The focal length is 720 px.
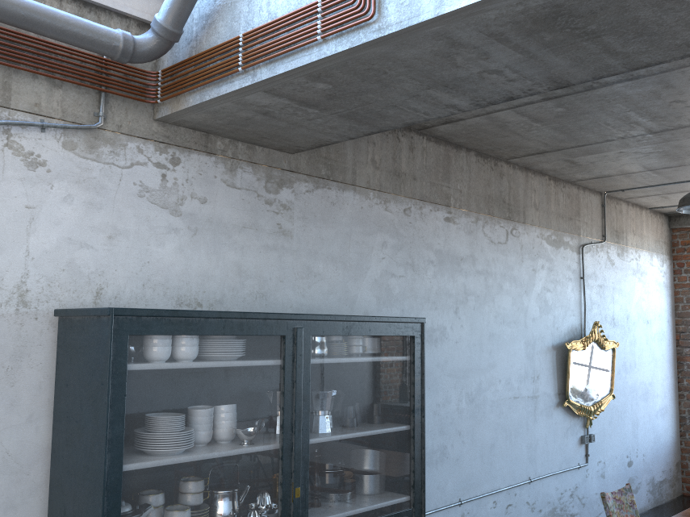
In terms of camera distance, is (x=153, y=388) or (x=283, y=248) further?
(x=283, y=248)

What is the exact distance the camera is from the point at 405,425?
4.82 m

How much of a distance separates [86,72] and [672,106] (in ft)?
13.5

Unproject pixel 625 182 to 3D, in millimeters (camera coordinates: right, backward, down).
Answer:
(3165, -8046, -857)

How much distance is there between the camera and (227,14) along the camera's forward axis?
3774mm

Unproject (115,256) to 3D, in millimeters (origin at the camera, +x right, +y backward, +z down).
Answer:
(-1275, -3997, -9)

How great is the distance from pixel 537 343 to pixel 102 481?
5066 millimetres

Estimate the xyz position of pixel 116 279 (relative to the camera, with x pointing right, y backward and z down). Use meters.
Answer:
(-1.27, -3.99, 0.12)

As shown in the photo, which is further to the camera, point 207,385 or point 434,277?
point 434,277

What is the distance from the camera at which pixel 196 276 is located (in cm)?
437

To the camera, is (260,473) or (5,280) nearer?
(5,280)

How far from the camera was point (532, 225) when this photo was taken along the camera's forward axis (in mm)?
7348

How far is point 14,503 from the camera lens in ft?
11.6

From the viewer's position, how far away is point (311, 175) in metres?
5.13

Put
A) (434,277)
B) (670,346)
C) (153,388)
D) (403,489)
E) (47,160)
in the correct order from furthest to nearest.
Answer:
(670,346)
(434,277)
(403,489)
(47,160)
(153,388)

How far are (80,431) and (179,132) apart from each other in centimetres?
185

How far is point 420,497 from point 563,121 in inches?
123

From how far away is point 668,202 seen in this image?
920cm

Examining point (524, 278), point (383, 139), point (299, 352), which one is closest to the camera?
point (299, 352)

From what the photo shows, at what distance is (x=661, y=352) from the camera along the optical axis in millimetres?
9629

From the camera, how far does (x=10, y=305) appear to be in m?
3.57

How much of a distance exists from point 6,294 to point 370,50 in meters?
2.14

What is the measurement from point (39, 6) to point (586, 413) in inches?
262
